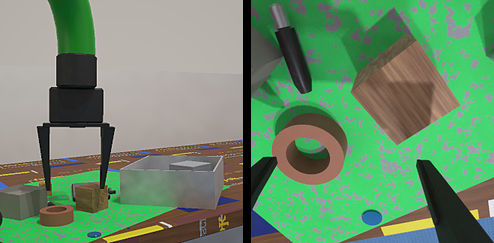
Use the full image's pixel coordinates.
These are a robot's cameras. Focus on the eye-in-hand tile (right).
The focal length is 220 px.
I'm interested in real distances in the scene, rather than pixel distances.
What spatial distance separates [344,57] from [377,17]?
31 millimetres

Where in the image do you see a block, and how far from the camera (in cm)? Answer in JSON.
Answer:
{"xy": [403, 90], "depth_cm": 10.9}

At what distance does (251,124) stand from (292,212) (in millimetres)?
96

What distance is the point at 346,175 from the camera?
0.186m

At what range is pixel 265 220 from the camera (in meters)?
0.213

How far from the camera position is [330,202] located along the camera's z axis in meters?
0.201

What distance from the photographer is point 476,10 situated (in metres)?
0.128

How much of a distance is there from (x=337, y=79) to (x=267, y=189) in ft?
0.407

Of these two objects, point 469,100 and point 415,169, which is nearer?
point 469,100

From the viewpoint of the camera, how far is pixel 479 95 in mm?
151

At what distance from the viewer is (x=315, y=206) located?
0.666ft

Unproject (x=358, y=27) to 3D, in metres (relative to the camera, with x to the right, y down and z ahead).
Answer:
(-0.008, -0.058, 0.134)

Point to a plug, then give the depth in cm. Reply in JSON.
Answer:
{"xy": [291, 48], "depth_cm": 12.9}

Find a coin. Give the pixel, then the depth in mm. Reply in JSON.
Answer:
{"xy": [372, 217], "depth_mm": 205}

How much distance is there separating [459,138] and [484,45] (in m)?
0.067

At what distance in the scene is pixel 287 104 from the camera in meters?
0.158

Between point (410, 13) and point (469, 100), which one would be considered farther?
point (469, 100)

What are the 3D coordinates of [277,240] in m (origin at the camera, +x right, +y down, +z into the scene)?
(-0.101, 0.126, 0.227)

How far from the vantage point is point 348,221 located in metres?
0.211
